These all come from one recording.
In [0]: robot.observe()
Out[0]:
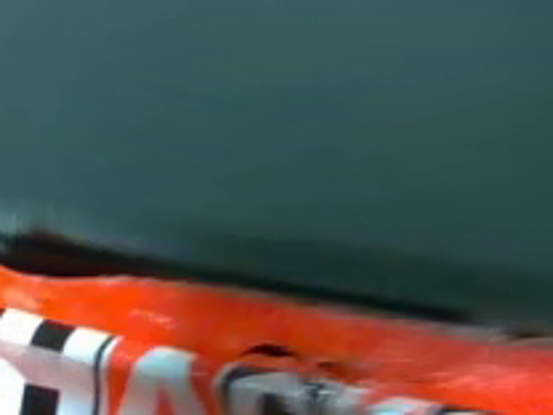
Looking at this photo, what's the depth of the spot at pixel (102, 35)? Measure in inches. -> 4.8 in
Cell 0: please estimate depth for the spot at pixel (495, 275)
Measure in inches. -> 4.4 in
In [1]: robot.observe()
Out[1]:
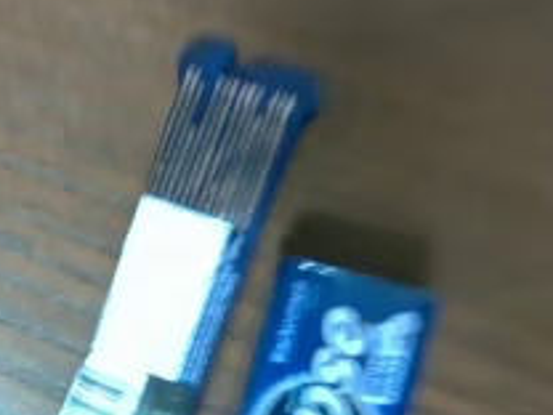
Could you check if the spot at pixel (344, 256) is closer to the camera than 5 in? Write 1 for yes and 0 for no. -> 0
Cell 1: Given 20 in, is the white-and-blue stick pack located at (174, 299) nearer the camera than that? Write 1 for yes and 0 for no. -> 1
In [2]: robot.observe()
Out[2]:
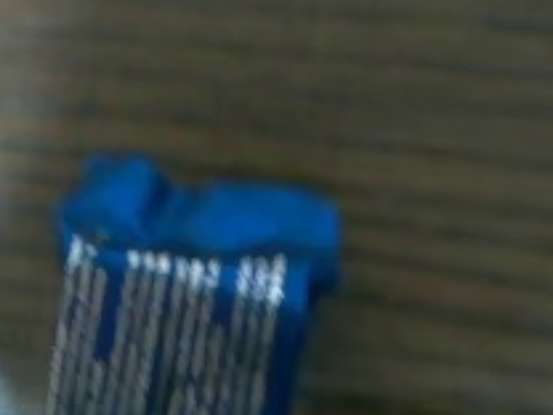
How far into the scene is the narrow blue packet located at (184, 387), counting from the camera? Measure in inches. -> 4.4 in
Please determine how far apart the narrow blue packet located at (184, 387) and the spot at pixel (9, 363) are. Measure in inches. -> 1.3 in
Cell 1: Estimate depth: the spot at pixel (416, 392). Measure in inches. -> 9.6 in
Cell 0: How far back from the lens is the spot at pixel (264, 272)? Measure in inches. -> 4.3 in
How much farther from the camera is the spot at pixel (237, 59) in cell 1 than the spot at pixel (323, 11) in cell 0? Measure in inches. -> 4.2 in
